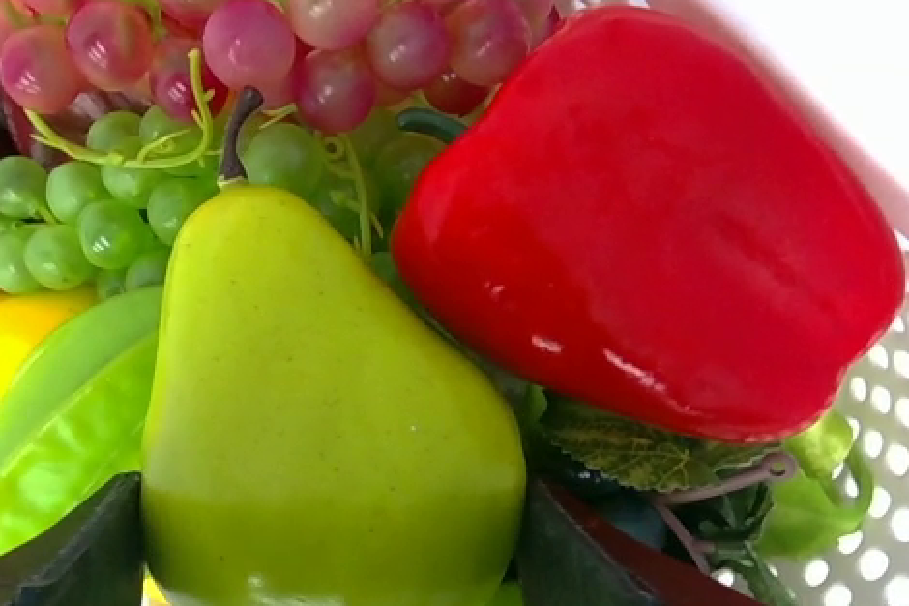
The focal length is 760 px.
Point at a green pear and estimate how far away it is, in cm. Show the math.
Position in the image: (320, 407)
Edges: (147, 406), (522, 456)
Size in the image = sqrt((522 - 147)^2 + (456 - 406)^2) = 378 px
Real size ≈ 6.8 cm
Depth = focal length * real size / size in the image = 760 * 6.8 / 378 = 13.7 cm
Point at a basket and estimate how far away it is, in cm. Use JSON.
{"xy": [902, 581], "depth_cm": 16.4}
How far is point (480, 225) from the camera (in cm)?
13.4
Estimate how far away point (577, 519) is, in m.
0.116
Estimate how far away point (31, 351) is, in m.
0.195
